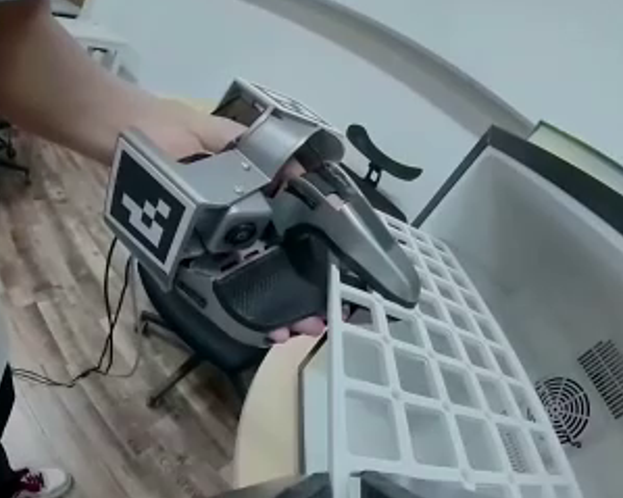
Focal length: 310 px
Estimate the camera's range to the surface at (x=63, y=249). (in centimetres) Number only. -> 135.0
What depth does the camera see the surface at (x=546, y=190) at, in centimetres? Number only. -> 21.0
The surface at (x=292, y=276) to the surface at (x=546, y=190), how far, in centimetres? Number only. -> 20.6
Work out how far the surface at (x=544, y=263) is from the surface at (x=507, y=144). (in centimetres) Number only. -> 20.4
